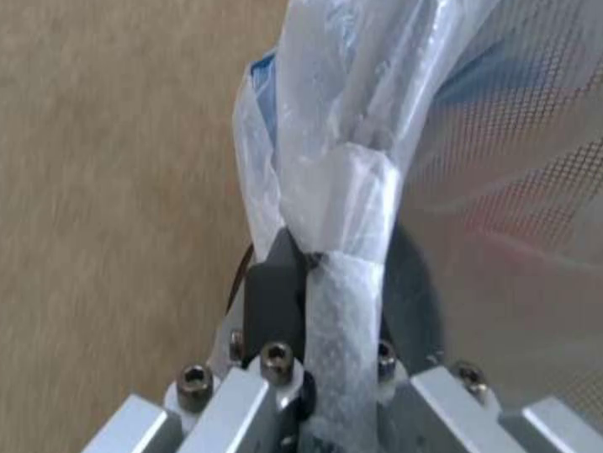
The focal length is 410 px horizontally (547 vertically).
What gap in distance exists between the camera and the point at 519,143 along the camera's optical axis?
0.227m

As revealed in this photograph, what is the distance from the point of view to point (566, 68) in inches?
7.90

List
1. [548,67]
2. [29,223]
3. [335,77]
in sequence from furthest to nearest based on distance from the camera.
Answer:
[29,223] > [548,67] > [335,77]

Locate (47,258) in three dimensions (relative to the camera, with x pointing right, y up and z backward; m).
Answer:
(-0.254, -0.024, -0.383)

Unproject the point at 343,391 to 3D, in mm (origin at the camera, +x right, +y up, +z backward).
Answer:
(10, -31, -101)

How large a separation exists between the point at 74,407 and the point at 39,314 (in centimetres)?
7.6

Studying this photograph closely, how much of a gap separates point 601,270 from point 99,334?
39.4 cm

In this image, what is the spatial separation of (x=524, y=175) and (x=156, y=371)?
341mm

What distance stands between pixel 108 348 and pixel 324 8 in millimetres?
351

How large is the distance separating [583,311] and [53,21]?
20.35 inches

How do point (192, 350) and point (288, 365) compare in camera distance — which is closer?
point (288, 365)

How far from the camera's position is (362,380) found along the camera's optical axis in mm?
102

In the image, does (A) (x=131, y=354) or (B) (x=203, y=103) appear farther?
(B) (x=203, y=103)

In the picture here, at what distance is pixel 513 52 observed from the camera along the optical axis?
0.678 ft

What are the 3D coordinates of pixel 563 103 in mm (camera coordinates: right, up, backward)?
(124, 43, -209)

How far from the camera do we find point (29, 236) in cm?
38.2

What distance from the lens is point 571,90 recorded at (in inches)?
8.04

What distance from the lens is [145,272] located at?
41.8 centimetres

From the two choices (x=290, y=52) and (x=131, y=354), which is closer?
(x=290, y=52)

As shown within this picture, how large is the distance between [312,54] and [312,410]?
8.4 cm

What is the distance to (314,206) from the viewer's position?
4.83 inches

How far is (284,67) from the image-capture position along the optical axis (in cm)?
14.2

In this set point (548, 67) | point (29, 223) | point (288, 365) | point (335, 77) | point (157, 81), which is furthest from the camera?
point (157, 81)
